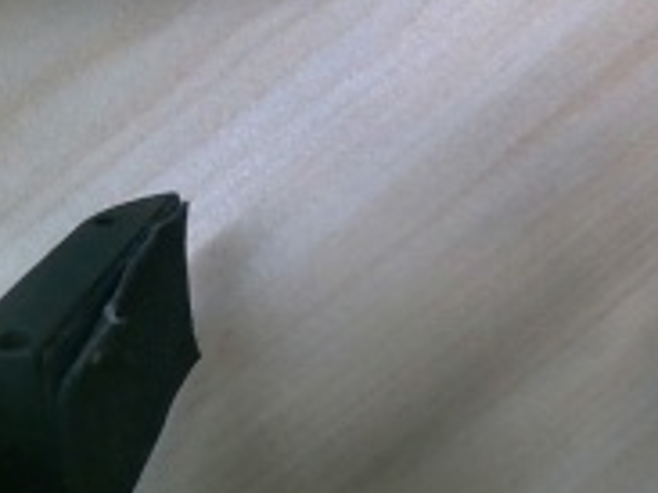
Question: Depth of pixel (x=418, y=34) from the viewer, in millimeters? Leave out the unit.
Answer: 121

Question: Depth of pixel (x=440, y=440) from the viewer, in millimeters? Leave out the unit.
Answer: 116

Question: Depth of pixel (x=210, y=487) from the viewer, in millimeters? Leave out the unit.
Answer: 115

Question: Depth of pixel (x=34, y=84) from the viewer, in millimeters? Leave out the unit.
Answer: 120

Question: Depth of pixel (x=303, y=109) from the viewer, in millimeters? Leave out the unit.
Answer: 120

